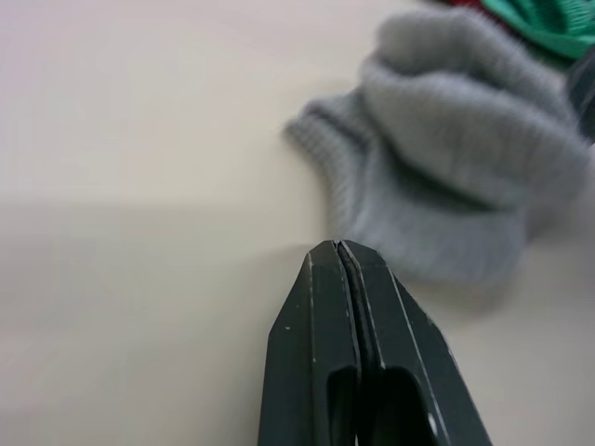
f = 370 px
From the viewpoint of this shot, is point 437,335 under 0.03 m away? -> No.
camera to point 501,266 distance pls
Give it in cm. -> From the viewpoint of this photo, point 501,266 is 10.7 cm away.
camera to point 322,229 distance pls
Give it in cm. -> Point 322,229 lies at roughly 11.2 cm from the camera.
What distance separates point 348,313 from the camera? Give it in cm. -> Point 348,313 appears at a camera distance of 6.4 cm.
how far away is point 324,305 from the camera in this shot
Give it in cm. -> Point 324,305 appears at a camera distance of 6.5 cm.
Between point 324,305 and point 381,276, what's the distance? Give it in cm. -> Straight-line distance, point 324,305 to point 381,276: 1.4 cm.
